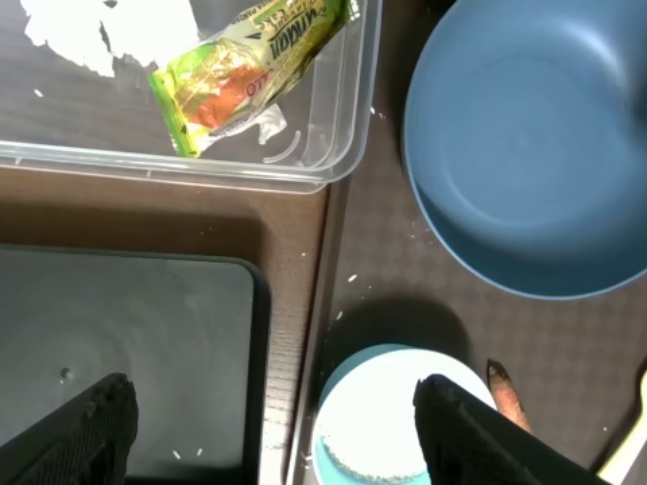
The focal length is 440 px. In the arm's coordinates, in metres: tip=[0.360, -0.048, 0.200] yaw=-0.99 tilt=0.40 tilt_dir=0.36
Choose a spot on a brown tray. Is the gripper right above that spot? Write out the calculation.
Brown tray: pixel (574, 348)
Spot straight below the gripper: (245, 272)
Gap right in the picture ≈ 0.245 m
Gap up in the picture ≈ -0.058 m
Picture right, in the arm's axes = (cos(yaw), sin(yaw)) = (cos(-0.99), sin(-0.99)) = (0.549, -0.836)
Picture up, in the arm's axes = (-sin(yaw), cos(yaw)) = (0.836, 0.549)
Move = gap right × picture right + gap up × picture up = 0.245 × (0.549, -0.836) + (-0.058) × (0.836, 0.549) = (0.086, -0.237) m
Target = tip + move = (0.360, -0.048) + (0.086, -0.237) = (0.446, -0.285) m
Distance to move = √(0.086² + (-0.237)²) = 0.252 m
Lined up (within 0.02 m)? 0.252 ≥ 0.02, so no
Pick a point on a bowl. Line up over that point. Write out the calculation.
Bowl: pixel (557, 81)
Spot straight below the gripper: (245, 272)
Gap right in the picture ≈ 0.212 m
Gap up in the picture ≈ 0.132 m
Picture right, in the arm's axes = (cos(yaw), sin(yaw)) = (cos(-0.99), sin(-0.99)) = (0.549, -0.836)
Picture up, in the arm's axes = (-sin(yaw), cos(yaw)) = (0.836, 0.549)
Move = gap right × picture right + gap up × picture up = 0.212 × (0.549, -0.836) + 0.132 × (0.836, 0.549) = (0.227, -0.105) m
Target = tip + move = (0.360, -0.048) + (0.227, -0.105) = (0.587, -0.153) m
Distance to move = √(0.227² + (-0.105)²) = 0.250 m
Lined up before moving (within 0.02 m)? 0.250 ≥ 0.02, so no
